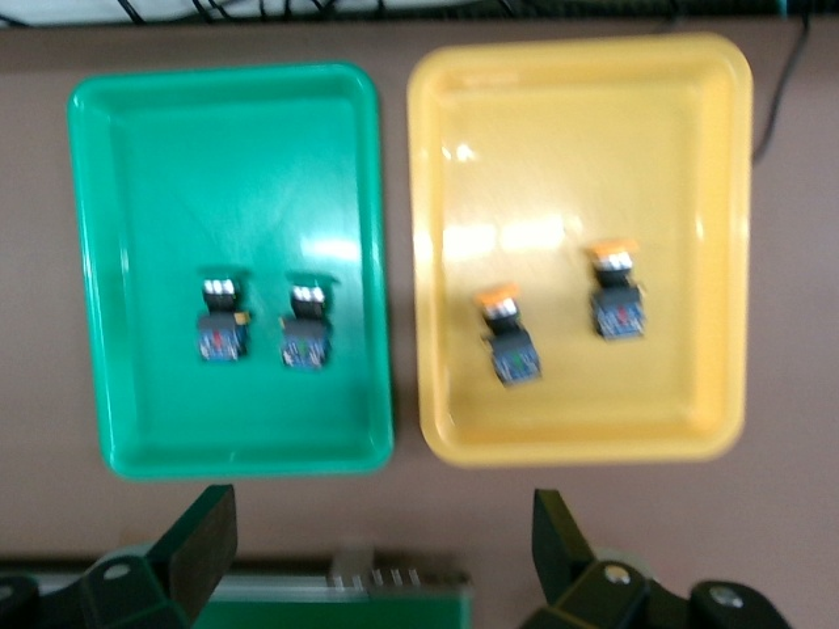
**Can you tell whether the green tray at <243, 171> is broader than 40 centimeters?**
No.

